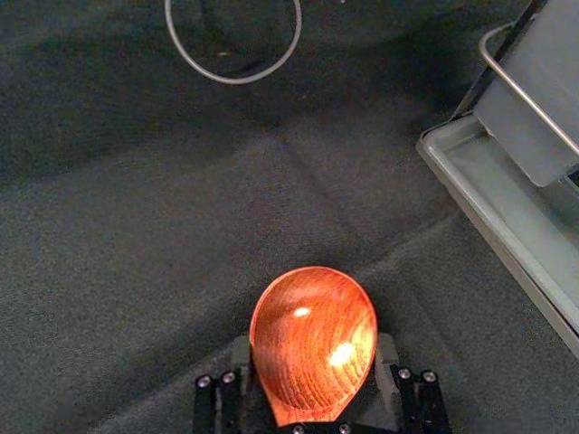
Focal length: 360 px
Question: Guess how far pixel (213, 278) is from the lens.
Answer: 8 inches

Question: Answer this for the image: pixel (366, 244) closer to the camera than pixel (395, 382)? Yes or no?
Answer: no

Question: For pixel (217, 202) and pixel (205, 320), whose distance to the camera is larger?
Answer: pixel (217, 202)

